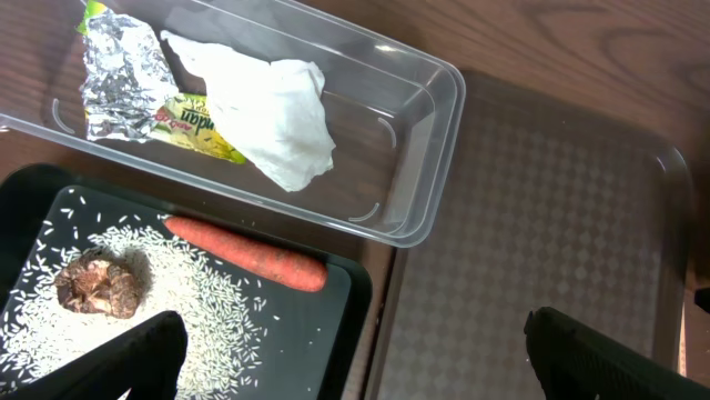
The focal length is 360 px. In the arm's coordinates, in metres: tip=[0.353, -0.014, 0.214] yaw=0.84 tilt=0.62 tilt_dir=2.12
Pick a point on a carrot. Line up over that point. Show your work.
Carrot: pixel (282, 266)
Spot straight below the gripper: (306, 274)
Offset right in the picture ≈ -0.019 m
Offset up in the picture ≈ 0.007 m
Picture right, in the arm's axes = (cos(yaw), sin(yaw)) = (cos(0.84), sin(0.84)) = (0.667, 0.745)
Picture up, in the arm's axes = (-sin(yaw), cos(yaw)) = (-0.745, 0.667)
Move = offset right × picture right + offset up × picture up = -0.019 × (0.667, 0.745) + 0.007 × (-0.745, 0.667) = (-0.018, -0.009) m
Goal = tip + move = (0.353, -0.014) + (-0.018, -0.009) = (0.335, -0.023) m
Length of the move = √((-0.018)² + (-0.009)²) = 0.02012 m
Lined up already (within 0.02 m)? 0.02012 ≥ 0.02, so no
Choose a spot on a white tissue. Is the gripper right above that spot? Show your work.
White tissue: pixel (267, 112)
Spot straight below the gripper: (306, 274)
Offset right in the picture ≈ -0.035 m
Offset up in the picture ≈ 0.129 m
Picture right, in the arm's axes = (cos(yaw), sin(yaw)) = (cos(0.84), sin(0.84)) = (0.667, 0.745)
Picture up, in the arm's axes = (-sin(yaw), cos(yaw)) = (-0.745, 0.667)
Move = offset right × picture right + offset up × picture up = -0.035 × (0.667, 0.745) + 0.129 × (-0.745, 0.667) = (-0.119, 0.060) m
Goal = tip + move = (0.353, -0.014) + (-0.119, 0.060) = (0.234, 0.046) m
Length of the move = √((-0.119)² + 0.060²) = 0.133 m
Lined up (within 0.02 m)? 0.133 ≥ 0.02, so no
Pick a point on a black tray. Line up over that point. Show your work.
Black tray: pixel (306, 351)
Spot straight below the gripper: (306, 274)
Offset right in the picture ≈ 0.004 m
Offset up in the picture ≈ -0.065 m
Picture right, in the arm's axes = (cos(yaw), sin(yaw)) = (cos(0.84), sin(0.84)) = (0.667, 0.745)
Picture up, in the arm's axes = (-sin(yaw), cos(yaw)) = (-0.745, 0.667)
Move = offset right × picture right + offset up × picture up = 0.004 × (0.667, 0.745) + (-0.065) × (-0.745, 0.667) = (0.051, -0.040) m
Goal = tip + move = (0.353, -0.014) + (0.051, -0.040) = (0.404, -0.054) m
Length of the move = √(0.051² + (-0.040)²) = 0.065 m
Lined up already (within 0.02 m)? 0.065 ≥ 0.02, so no
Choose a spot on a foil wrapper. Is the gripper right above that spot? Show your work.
Foil wrapper: pixel (129, 87)
Spot straight below the gripper: (306, 274)
Offset right in the picture ≈ -0.143 m
Offset up in the picture ≈ 0.146 m
Picture right, in the arm's axes = (cos(yaw), sin(yaw)) = (cos(0.84), sin(0.84)) = (0.667, 0.745)
Picture up, in the arm's axes = (-sin(yaw), cos(yaw)) = (-0.745, 0.667)
Move = offset right × picture right + offset up × picture up = -0.143 × (0.667, 0.745) + 0.146 × (-0.745, 0.667) = (-0.204, -0.009) m
Goal = tip + move = (0.353, -0.014) + (-0.204, -0.009) = (0.149, -0.023) m
Length of the move = √((-0.204)² + (-0.009)²) = 0.204 m
Lined up (within 0.02 m)? 0.204 ≥ 0.02, so no
